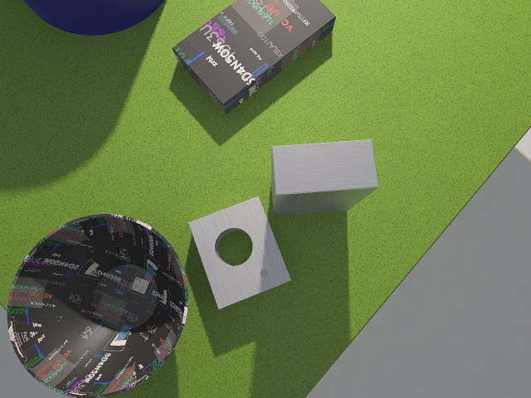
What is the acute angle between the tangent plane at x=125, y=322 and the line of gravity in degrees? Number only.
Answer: 90
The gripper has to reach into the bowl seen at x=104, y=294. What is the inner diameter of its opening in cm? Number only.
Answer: 16.5
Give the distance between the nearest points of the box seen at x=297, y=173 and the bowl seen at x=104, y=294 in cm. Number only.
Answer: 10.7
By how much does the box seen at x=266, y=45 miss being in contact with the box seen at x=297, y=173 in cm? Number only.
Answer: 10.3
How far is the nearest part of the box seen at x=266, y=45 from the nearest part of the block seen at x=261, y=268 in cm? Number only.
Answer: 11.9
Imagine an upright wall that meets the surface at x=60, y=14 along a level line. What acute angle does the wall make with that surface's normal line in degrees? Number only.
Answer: 90
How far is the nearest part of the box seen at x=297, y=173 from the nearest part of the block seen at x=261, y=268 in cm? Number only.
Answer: 1.0
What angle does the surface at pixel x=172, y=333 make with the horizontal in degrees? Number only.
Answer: 63
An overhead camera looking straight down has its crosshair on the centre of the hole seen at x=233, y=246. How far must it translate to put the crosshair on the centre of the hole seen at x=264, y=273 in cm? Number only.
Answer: 4.4
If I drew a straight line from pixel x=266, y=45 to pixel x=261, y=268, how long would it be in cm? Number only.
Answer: 27.0
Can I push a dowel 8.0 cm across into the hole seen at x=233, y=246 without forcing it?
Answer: no
